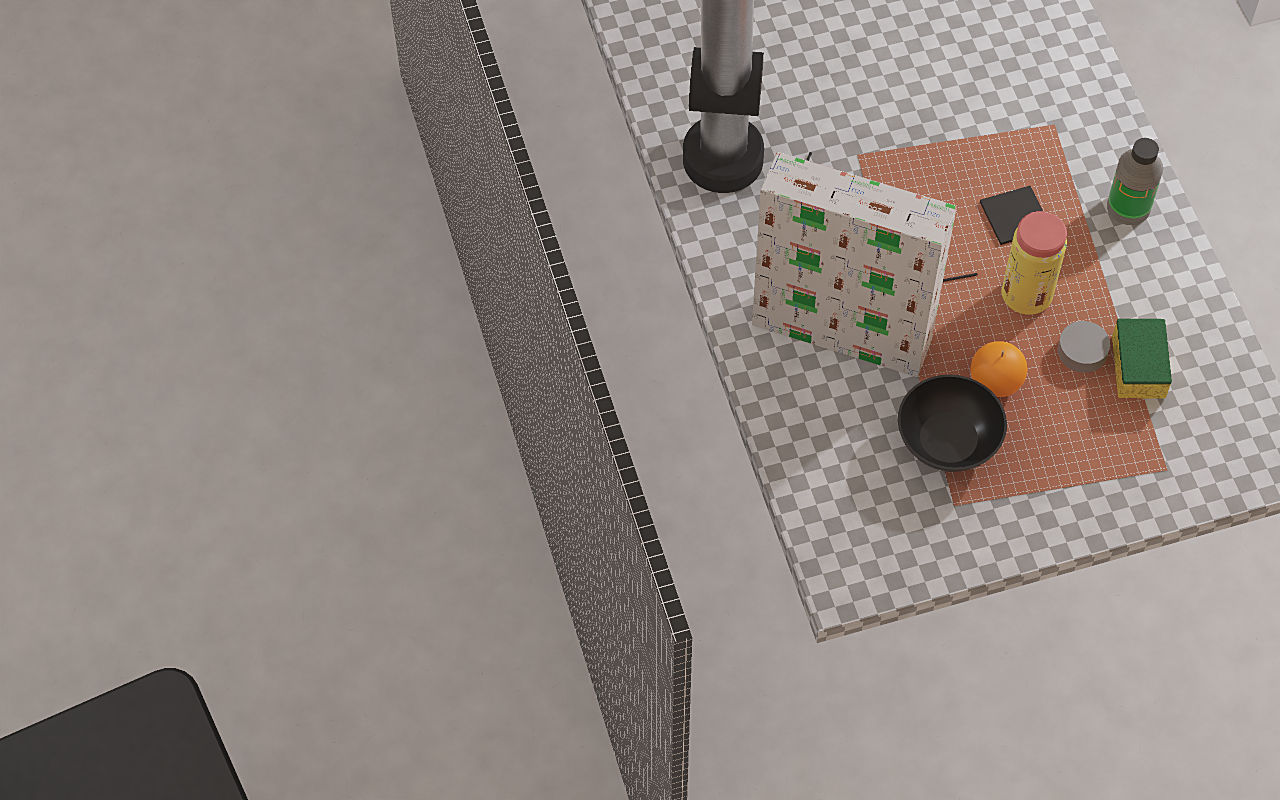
- What is the true length of the sponge at (1141, 358), not its size in pixels?
- Best guess, 9 centimetres.
- i need the depth for the box at (849, 263)
- It's about 276 centimetres away.
- How wide does the hand have to open to take the cylinder?
- Probably around 6 centimetres.
- Determine whether the jar is narrower than 3 centimetres. Reply YES or NO.
- NO
- Give the depth of the jar relative to the camera.
- It's 285 centimetres away.
- Can you estimate how wide the sponge at (1141, 358) actually is?
- 6 centimetres wide.
